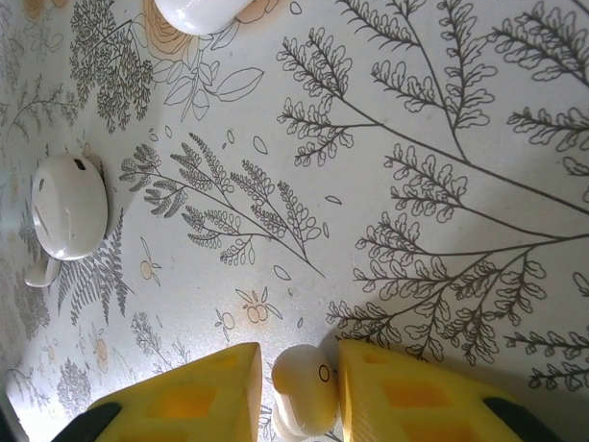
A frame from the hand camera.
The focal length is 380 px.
Q: What distance is the spot at pixel (193, 316) from the camera at? Tell me briefly.
A: 136 millimetres, roughly.
Q: Guess how far the earbud at (303, 400) is from the lens. Tell me briefly.
A: Somewhere near 89 millimetres.
Q: what depth is the spot at pixel (17, 240) at
Tell me briefly.
A: 271 millimetres.
Q: How far off is the earbud at (303, 400) from the spot at pixel (193, 316)? Tell me briefly.
A: Estimated: 62 millimetres.
Q: Measure how far the spot at pixel (248, 242) and the spot at pixel (266, 239) are from each other. Tell me briefly.
A: About 8 millimetres.
Q: What's the z-distance of the spot at pixel (69, 203) from the camera? Tell me briefly.
A: Looks like 159 millimetres.
